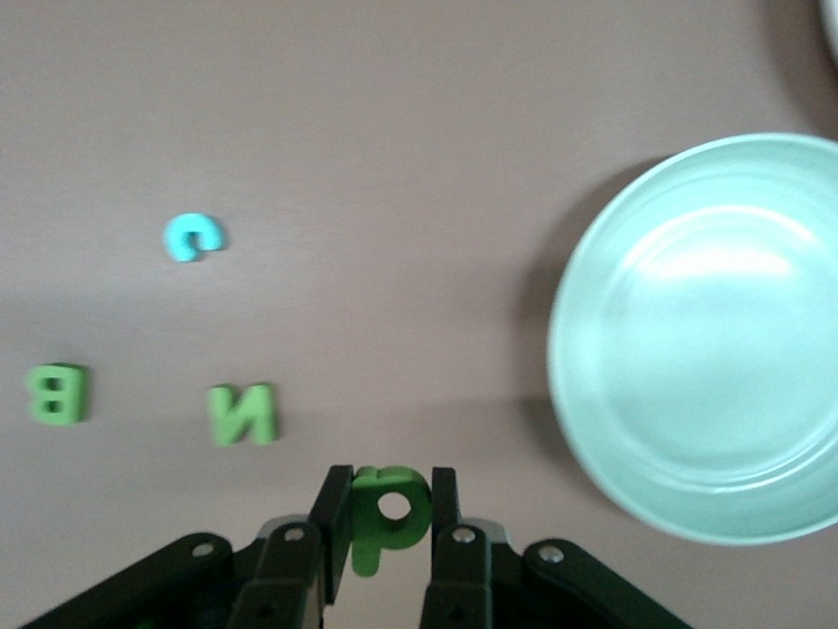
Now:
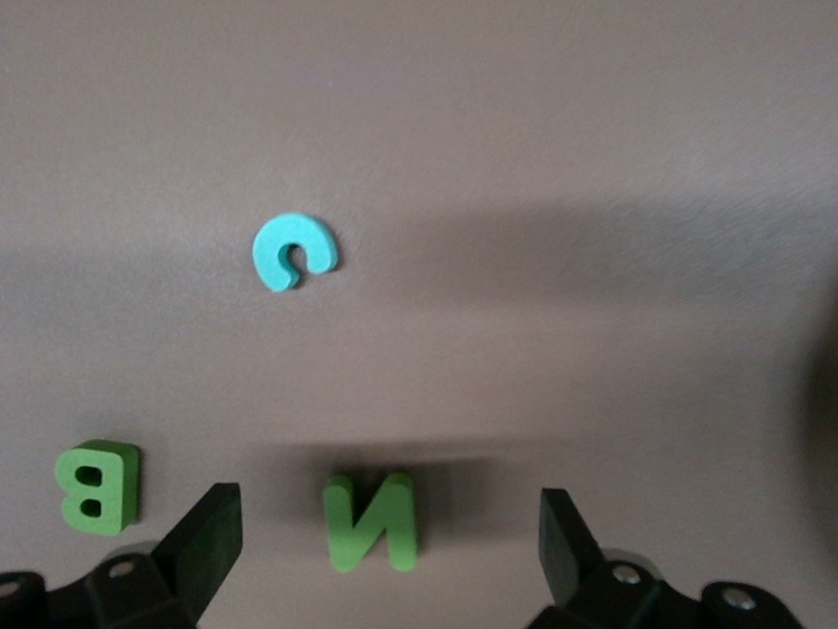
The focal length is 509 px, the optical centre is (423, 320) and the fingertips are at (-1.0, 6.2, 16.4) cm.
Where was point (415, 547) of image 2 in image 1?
[273, 429]
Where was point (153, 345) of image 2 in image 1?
[97, 299]
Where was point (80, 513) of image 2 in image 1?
[44, 409]
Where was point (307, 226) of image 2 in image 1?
[201, 221]
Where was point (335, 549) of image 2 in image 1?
[217, 430]
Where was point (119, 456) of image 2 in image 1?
[74, 370]
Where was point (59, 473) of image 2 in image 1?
[28, 382]
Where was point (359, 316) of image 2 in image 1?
[235, 278]
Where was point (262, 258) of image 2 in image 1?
[170, 241]
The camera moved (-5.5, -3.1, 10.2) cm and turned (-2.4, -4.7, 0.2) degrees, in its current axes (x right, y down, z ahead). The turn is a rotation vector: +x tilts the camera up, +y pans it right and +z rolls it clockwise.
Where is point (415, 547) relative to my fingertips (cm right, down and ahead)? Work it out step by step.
Match in image 1: (273, 429)
Lens distortion: small
Corrected for the turn = (273, 429) rotated by (2.4, 4.7, -0.2) degrees = (319, 405)
Disparity in y = 405 − 547 = -142 px
Pixels from centre = 405 − 320 = 85 px
Depth = (focal length × move down − pixels from centre × move ahead) / disparity = (509 × (-3.1) − 85 × 10.2) / (-142) = (-1577.9 − 867) / (-142) = -2444.9 / (-142) = 17.2 cm
Right of the camera = (x − centre x) × depth / focal length = (415 − 423) × 17.2 / 509 = -0.3 cm
Down from the camera = (y − centre y) × depth / focal length = (547 − 320) × 17.2 / 509 = 7.7 cm
From the fingertips = (right, down, depth) − fingertips = (-0.3, 7.7, 17.2) − (-1.0, 6.2, 16.4) = (0.7, 1.5, 0.8) cm
Would closing now pinch that exact spot? maybe
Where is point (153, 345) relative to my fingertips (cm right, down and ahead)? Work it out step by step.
Match in image 1: (97, 299)
Lens distortion: small
Corrected for the turn = (97, 299) rotated by (2.4, 4.7, -0.2) degrees = (152, 280)
Disparity in y = 280 − 345 = -65 px
Pixels from centre = 280 − 320 = -40 px
Depth = (focal length × move down − pixels from centre × move ahead) / disparity = (509 × (-3.1) − (-40) × 10.2) / (-65) = (-1577.9 − (-408)) / (-65) = -1169.9 / (-65) = 18.0 cm
Right of the camera = (x − centre x) × depth / focal length = (153 − 423) × 18.0 / 509 = -9.5 cm
Down from the camera = (y − centre y) × depth / focal length = (345 − 320) × 18.0 / 509 = 0.9 cm
From the fingertips = (right, down, depth) − fingertips = (-9.5, 0.9, 18.0) − (-1.0, 6.2, 16.4) = (-8.5, -5.3, 1.6) cm
Would closing now pinch that exact spot? no
